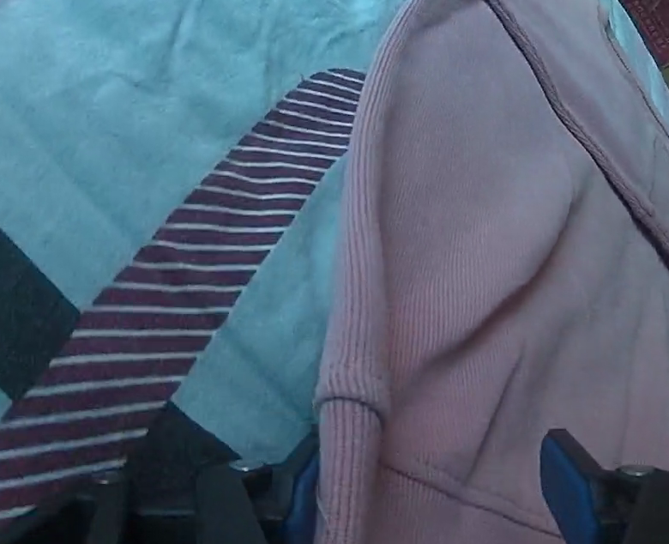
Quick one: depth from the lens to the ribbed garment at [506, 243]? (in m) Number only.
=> 0.234
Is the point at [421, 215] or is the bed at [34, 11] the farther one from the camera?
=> point at [421, 215]
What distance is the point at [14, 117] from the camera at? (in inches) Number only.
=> 4.7
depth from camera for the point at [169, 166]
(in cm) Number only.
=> 14.5
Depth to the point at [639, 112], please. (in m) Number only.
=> 0.487
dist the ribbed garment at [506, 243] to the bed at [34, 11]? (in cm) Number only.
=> 17.9
